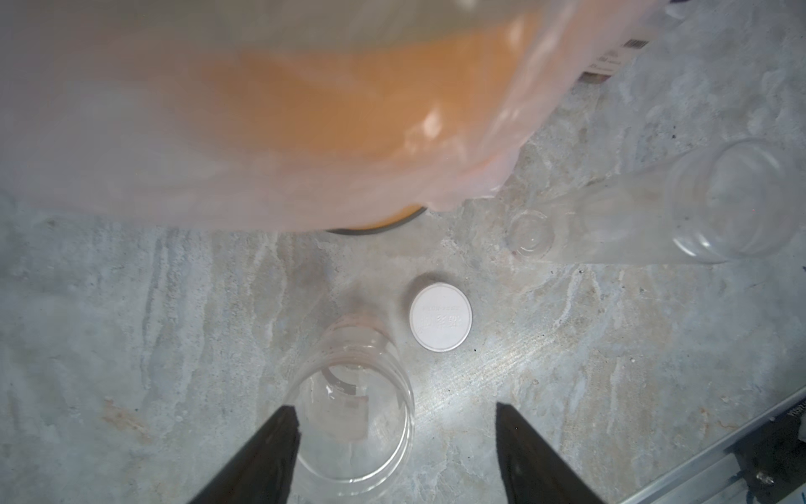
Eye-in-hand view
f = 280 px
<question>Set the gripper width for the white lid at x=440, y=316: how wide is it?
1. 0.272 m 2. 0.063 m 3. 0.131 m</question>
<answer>2.</answer>
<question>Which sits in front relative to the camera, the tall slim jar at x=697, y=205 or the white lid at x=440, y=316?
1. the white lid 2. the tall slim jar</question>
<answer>2.</answer>
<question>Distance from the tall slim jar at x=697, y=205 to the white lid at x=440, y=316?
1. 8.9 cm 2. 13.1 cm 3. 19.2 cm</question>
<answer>3.</answer>
